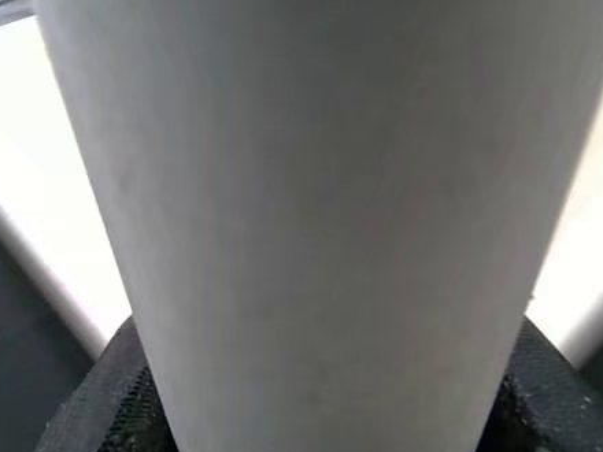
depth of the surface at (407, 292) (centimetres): 5.2
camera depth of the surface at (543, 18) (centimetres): 4.2
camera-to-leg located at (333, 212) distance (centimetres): 4.8
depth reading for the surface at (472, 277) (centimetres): 5.3
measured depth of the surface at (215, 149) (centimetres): 4.6
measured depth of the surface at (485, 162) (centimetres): 4.7
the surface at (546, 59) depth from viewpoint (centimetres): 4.4
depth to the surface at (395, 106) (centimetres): 4.3
